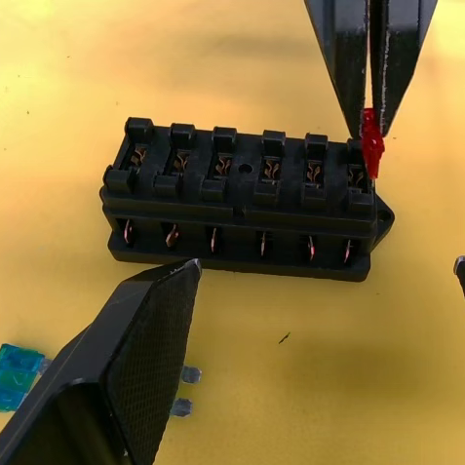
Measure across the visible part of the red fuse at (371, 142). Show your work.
Physical span ≈ 2.3 cm
Endpoints: (369, 108), (375, 179)
Span in the image = √((375 − 369)² + (179 − 108)²) = 71 px
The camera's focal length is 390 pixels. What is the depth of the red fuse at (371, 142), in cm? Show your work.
Depth = focal length × physical span / span in the image = 390 × 2.3 / 71 = 12.6 cm
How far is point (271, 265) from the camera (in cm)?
13.8
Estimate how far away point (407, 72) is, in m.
0.10
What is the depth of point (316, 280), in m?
0.14
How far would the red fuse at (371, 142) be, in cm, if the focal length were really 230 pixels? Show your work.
Depth = focal length × physical span / span in the image = 230 × 2.3 / 71 = 7.5 cm
